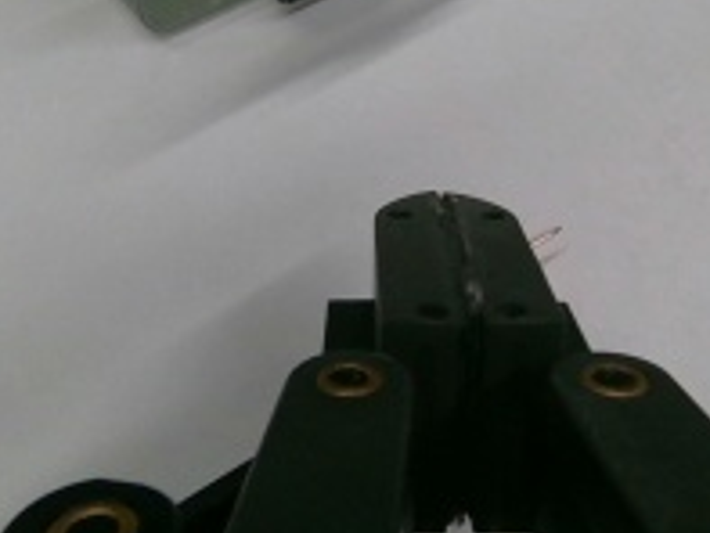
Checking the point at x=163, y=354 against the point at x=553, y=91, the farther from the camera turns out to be the point at x=553, y=91.
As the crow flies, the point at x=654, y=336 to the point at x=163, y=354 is 8.2 cm.
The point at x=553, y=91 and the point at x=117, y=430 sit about 10.2 cm from each other.
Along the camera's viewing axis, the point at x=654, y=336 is 13.3 cm out.
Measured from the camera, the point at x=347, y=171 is 14.0 cm away.
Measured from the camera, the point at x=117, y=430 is 11.6 cm away.
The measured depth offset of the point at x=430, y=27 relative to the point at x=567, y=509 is 8.7 cm.
